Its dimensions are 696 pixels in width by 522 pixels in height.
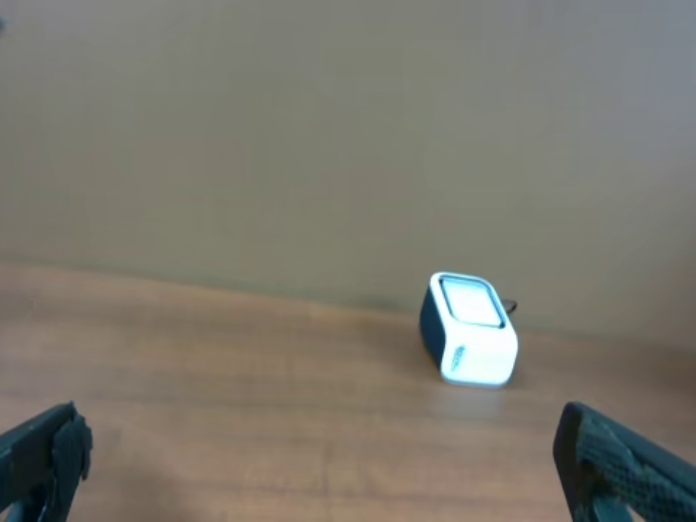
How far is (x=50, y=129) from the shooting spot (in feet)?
1.782

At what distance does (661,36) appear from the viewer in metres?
0.615

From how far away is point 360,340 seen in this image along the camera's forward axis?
1.946 feet

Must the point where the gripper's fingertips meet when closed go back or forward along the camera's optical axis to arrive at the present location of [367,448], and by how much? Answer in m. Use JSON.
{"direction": "forward", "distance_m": 0.316}

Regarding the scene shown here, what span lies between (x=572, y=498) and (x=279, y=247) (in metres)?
0.574

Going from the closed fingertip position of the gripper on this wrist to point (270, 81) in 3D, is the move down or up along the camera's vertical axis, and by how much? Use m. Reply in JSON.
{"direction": "up", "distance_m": 0.251}

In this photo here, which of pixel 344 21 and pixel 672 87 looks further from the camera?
pixel 672 87

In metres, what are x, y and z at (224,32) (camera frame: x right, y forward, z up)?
(-0.145, 0.537, 0.266)

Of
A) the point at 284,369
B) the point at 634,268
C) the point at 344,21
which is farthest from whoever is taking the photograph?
the point at 634,268

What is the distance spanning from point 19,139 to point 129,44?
7.04 inches

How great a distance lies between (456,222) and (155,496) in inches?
19.87

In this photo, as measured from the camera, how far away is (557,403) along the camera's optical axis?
1.810ft

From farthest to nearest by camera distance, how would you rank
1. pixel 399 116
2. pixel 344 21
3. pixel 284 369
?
1. pixel 399 116
2. pixel 344 21
3. pixel 284 369

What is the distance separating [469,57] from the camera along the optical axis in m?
0.592

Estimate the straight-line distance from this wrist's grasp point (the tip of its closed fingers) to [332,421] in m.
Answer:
0.358

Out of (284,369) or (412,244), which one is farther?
(412,244)

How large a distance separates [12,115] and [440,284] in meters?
0.554

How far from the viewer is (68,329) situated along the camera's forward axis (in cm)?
47.4

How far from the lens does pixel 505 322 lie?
56.9 cm

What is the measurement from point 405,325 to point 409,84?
1.045 ft

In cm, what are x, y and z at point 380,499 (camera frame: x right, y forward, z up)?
(2.5, 36.1, -18.3)

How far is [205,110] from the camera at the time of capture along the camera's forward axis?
1.856ft

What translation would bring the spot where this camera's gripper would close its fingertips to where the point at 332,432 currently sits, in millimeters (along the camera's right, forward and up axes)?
(-8, 324, -120)

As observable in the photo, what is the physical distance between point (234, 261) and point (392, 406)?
11.72 inches

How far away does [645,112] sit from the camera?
65.0 centimetres

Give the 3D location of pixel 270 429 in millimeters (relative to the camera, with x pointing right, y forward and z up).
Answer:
(-68, 404, -147)
